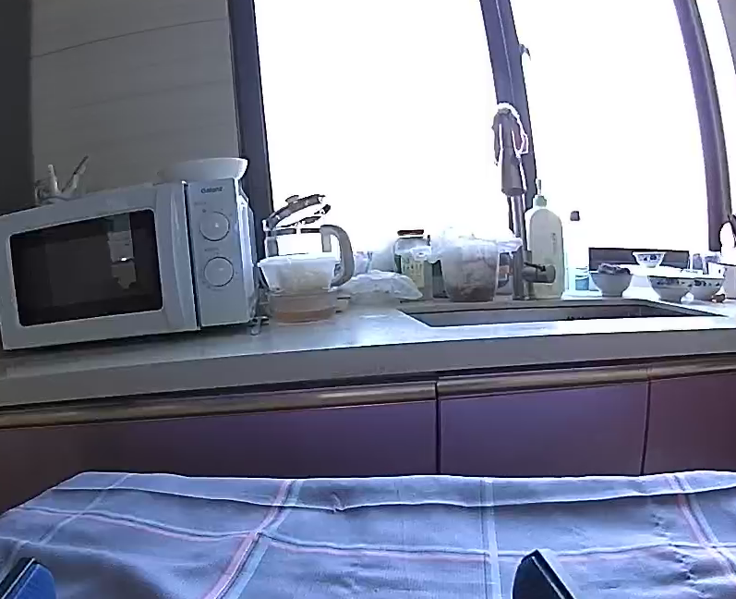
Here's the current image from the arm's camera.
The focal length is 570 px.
The spot at x=75, y=74 has a depth from the camera of one hundred eighteen centimetres.
The straight-line distance between the spot at x=63, y=332 and the spot at x=300, y=310 is forty-three centimetres.
Along the camera's viewing axis, the spot at x=565, y=216 is one hundred thirty-one centimetres out.
Measured point to point, the spot at x=75, y=74 and the spot at x=391, y=70 are seventy-eight centimetres apart.
A string stretched from the spot at x=404, y=170 to the spot at x=565, y=216 would measure forty-one centimetres.
The depth of the spot at x=404, y=170 is one hundred forty-one centimetres.
From the viewpoint of this photo, the spot at x=391, y=70 is one hundred forty centimetres away.
Comparing the spot at x=63, y=332 with the spot at x=300, y=310, the object at greater depth is the spot at x=300, y=310.
